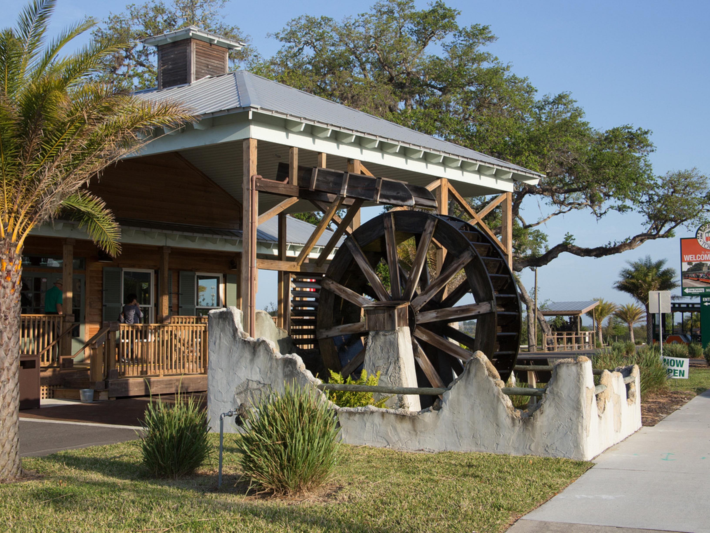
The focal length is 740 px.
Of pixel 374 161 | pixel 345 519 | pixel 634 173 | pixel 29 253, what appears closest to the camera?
pixel 345 519

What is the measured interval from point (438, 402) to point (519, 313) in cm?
322

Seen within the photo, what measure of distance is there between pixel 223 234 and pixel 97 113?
1055 centimetres

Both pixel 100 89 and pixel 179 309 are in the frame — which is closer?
pixel 100 89

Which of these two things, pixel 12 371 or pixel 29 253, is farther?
pixel 29 253

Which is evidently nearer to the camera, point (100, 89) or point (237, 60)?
point (100, 89)

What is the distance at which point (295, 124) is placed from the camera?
39.7 feet

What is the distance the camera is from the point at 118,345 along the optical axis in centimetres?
1438

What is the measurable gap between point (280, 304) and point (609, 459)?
7443 mm

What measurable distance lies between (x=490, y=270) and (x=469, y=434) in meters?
4.07

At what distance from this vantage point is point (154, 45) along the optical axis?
59.4ft

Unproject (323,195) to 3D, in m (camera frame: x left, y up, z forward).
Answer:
(0.54, 1.23, 12.69)

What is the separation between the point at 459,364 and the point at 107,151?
6.93 m

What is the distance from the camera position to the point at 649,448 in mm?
8565

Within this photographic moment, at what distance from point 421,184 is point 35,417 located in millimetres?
9727

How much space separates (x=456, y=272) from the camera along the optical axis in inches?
450

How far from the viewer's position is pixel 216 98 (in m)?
13.2

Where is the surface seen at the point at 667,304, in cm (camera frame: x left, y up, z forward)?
(-815, -99, 1911)

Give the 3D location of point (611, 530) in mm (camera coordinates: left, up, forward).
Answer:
(-1835, -1884, 5234)

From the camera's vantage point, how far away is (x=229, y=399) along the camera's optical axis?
32.9 ft

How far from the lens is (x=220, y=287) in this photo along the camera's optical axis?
774 inches

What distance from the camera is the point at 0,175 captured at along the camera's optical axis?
738 cm

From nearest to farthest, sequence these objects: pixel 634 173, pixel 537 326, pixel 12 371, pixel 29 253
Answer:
pixel 12 371 → pixel 29 253 → pixel 634 173 → pixel 537 326
